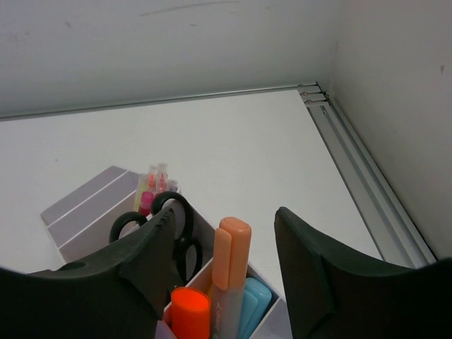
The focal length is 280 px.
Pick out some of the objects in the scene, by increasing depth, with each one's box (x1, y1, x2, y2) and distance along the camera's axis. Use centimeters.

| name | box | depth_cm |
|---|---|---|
| orange cylindrical cap | [171, 287, 210, 339] | 16.4 |
| orange capped marker | [210, 217, 251, 339] | 16.7 |
| blue eraser | [238, 278, 272, 339] | 19.1 |
| pink capped pen | [138, 191, 155, 217] | 20.7 |
| clear plastic pen | [167, 179, 178, 192] | 22.0 |
| clear plastic pen | [133, 174, 149, 211] | 22.1 |
| clear plastic pen | [156, 162, 168, 194] | 22.6 |
| clear plastic pen | [148, 165, 157, 191] | 23.6 |
| gray desk organizer | [41, 167, 292, 339] | 26.0 |

